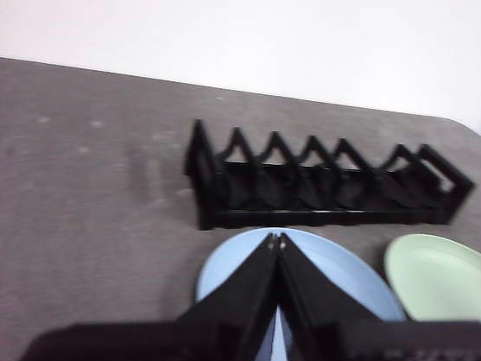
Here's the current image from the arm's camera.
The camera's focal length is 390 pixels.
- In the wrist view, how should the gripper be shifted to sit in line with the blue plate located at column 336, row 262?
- 66 millimeters to the right, 179 millimeters down.
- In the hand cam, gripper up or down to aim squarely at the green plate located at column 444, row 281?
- Down.
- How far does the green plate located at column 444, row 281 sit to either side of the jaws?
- 207 millimeters to the right.
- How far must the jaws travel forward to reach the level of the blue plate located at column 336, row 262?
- 255 millimeters.
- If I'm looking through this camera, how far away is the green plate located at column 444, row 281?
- 487 millimeters.
